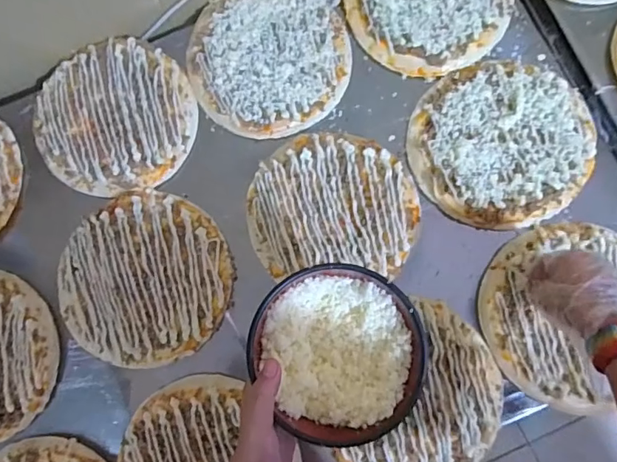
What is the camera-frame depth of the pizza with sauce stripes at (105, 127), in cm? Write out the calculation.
Edges: (32, 117), (199, 117)
Actual size across the line of sight: about 20.9 cm
Size in pixels = 199 - 32 = 167 px
Focal length: about 480 px
Distance from the camera = focal length * actual size / size in pixels = 480 * 20.9 / 167 = 60.1 cm
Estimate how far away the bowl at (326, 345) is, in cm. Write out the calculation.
Edges: (337, 264), (337, 447)
Actual size across the line of sight: about 15.7 cm
Size in pixels = 447 - 264 = 183 px
Distance from the camera = focal length * actual size / size in pixels = 480 * 15.7 / 183 = 41.2 cm
